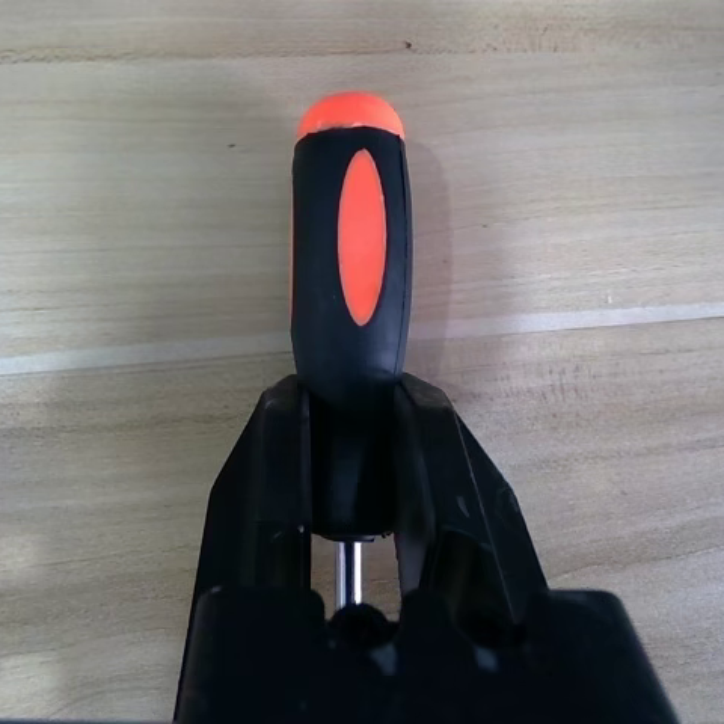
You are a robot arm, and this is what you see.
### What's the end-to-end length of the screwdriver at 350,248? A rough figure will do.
6 cm.

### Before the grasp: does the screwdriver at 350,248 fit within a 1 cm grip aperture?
No.

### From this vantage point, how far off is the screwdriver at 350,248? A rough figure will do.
11 cm.

